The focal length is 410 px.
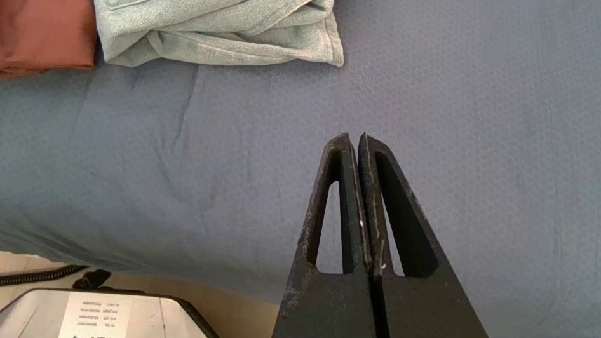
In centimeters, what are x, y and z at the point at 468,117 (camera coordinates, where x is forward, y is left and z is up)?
(48.9, -20.8, 6.4)

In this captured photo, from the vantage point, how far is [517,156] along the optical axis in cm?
47.4

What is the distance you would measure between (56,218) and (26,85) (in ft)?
0.557

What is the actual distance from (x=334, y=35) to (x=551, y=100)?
28.9 cm

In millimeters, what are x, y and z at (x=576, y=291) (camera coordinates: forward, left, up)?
(448, -315, -140)

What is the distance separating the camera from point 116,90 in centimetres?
50.8

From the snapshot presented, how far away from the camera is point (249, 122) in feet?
1.615

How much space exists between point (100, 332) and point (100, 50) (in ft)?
2.330

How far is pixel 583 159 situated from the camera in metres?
0.473

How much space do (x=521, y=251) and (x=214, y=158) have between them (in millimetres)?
371

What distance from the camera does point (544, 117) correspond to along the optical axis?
19.22 inches

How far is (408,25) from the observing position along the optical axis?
0.528m

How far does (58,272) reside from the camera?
1.117m

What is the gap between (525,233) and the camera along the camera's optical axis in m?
0.454

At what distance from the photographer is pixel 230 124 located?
493mm

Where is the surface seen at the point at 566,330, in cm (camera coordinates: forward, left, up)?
(46.4, -31.3, -19.0)

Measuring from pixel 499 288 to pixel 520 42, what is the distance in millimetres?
320

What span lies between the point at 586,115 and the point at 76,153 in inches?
24.86
